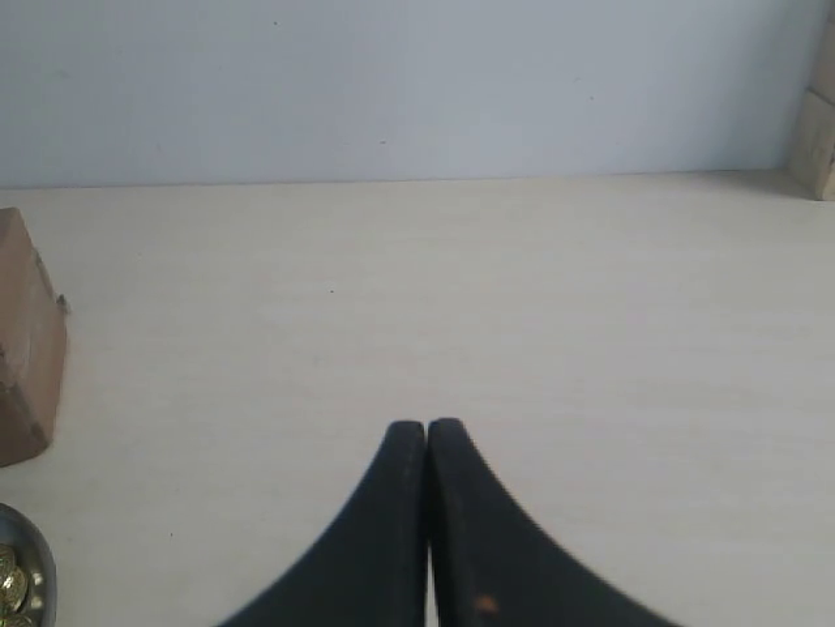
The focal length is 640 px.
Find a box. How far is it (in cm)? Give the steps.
Position in the image: (33, 329)
Endpoints: (33, 247), (33, 456)
Apparent span = 456 − 247 = 209 px
Real span ≈ 13.5 cm
Depth = focal length × real span / apparent span = 640 × 13.5 / 209 = 41.3 cm
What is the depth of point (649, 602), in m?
0.284
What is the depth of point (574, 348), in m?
0.432
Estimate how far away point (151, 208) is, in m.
0.652
